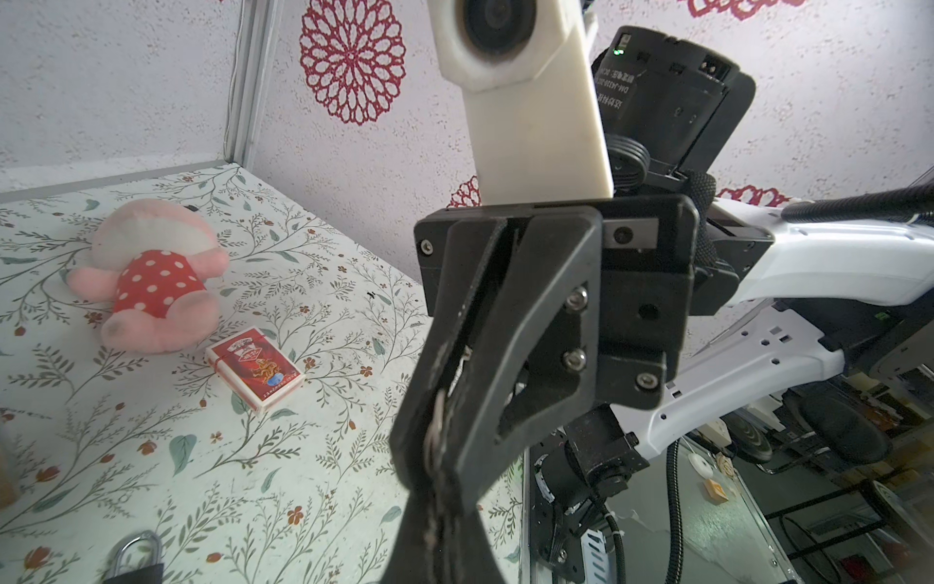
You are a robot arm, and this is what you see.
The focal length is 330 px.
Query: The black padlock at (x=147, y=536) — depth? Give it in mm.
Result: 242 mm
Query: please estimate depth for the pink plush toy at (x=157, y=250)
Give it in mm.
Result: 353 mm
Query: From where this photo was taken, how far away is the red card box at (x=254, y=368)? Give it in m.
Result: 0.360 m
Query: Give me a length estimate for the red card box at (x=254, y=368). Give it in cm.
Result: 9.2 cm
